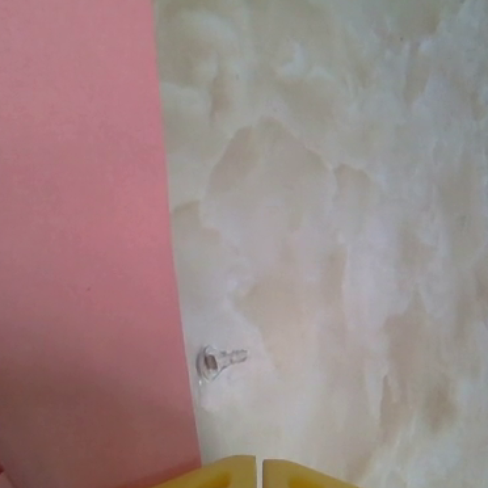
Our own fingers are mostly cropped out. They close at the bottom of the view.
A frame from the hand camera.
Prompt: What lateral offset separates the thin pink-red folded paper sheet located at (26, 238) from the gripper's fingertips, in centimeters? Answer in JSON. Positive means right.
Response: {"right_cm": -3.2}

